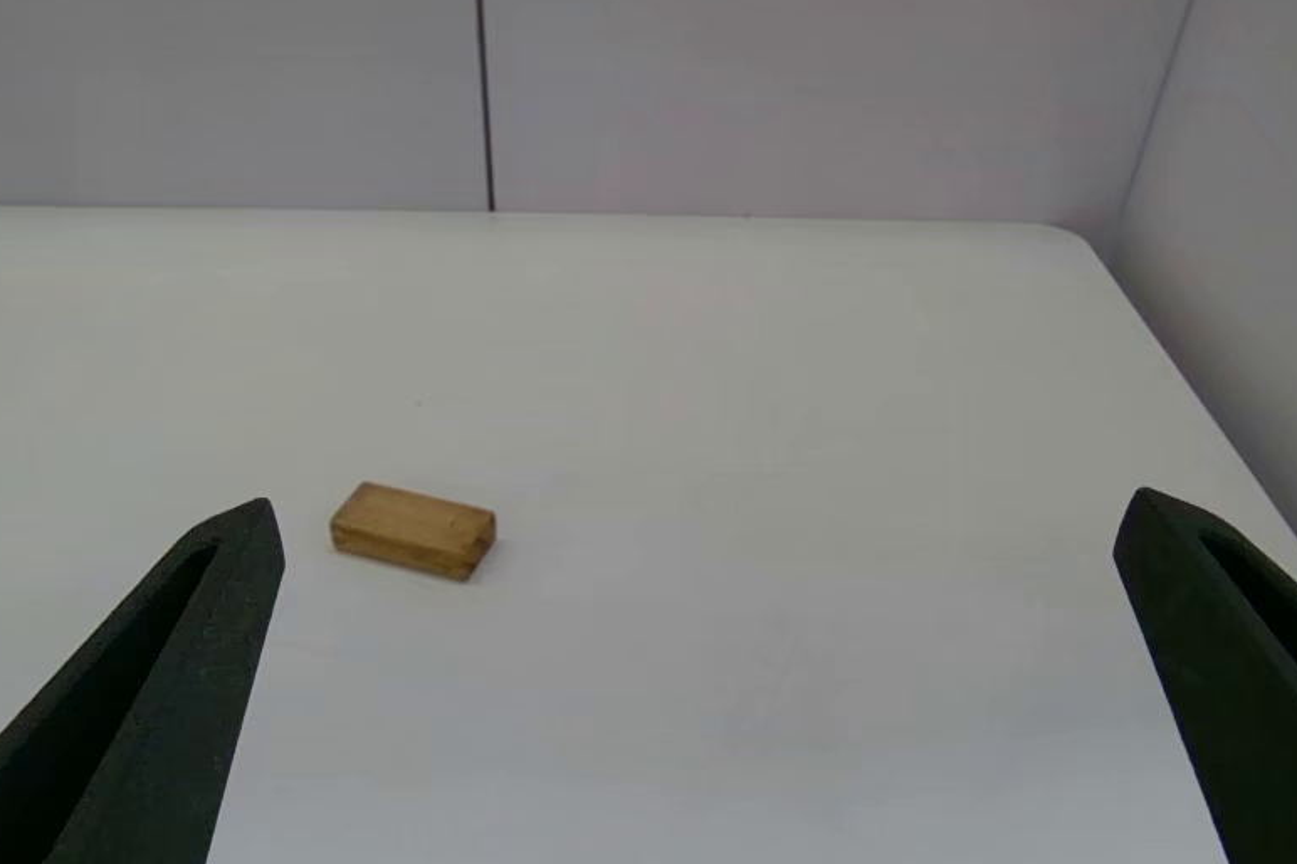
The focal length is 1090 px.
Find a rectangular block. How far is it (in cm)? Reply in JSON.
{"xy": [412, 528], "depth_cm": 39.9}
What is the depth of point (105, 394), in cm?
50.9
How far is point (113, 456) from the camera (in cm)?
46.9
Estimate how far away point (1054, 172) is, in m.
0.63
